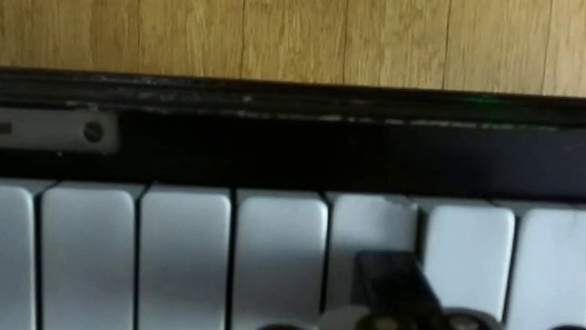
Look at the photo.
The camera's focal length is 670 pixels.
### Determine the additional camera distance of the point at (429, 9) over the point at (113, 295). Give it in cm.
74.6 cm.

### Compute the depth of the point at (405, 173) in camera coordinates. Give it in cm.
18.0 cm.

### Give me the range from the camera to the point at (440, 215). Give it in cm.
16.5 cm.

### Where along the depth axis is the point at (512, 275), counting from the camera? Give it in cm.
16.9 cm.

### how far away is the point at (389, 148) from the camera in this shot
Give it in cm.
18.1 cm.

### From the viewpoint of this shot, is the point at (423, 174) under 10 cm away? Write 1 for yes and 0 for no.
0

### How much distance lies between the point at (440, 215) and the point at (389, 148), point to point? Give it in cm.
2.5 cm.

